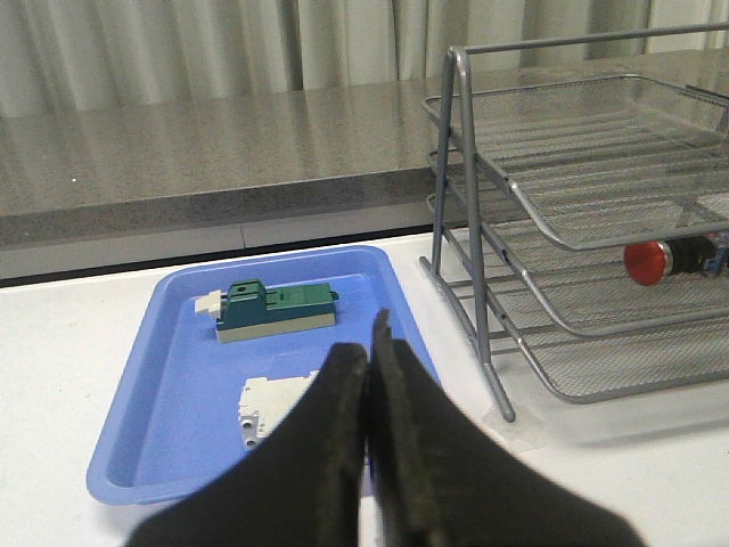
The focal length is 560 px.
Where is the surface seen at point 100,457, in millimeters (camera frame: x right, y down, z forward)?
(-189, 150, 403)

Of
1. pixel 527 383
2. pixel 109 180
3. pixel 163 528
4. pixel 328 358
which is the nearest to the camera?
pixel 163 528

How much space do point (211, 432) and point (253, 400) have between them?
5.7 cm

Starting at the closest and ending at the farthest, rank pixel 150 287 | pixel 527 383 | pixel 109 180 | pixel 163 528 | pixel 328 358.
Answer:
pixel 163 528
pixel 328 358
pixel 527 383
pixel 150 287
pixel 109 180

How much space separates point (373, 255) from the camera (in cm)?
65.5

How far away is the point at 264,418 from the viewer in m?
0.412

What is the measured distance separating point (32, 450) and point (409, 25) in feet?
3.385

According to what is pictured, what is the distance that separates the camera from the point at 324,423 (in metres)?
0.086

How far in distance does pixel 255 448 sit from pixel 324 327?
1.638 feet

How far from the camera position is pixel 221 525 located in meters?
0.061

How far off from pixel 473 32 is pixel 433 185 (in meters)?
0.691

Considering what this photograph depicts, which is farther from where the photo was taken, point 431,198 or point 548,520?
point 431,198

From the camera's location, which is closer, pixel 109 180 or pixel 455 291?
pixel 455 291

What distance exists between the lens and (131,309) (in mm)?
637

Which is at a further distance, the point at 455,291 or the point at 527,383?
the point at 455,291

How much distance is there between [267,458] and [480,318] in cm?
41.3

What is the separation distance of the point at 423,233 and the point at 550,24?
0.784 m

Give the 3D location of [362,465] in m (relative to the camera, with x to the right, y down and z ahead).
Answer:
(0.000, 0.038, 0.099)

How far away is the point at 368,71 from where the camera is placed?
4.015ft

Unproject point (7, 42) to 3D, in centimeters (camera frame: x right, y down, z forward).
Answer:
(-72.4, -41.5, 113.6)

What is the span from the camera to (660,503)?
1.208 ft

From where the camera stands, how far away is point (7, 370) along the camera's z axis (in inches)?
21.82

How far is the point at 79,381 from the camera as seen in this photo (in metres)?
0.530
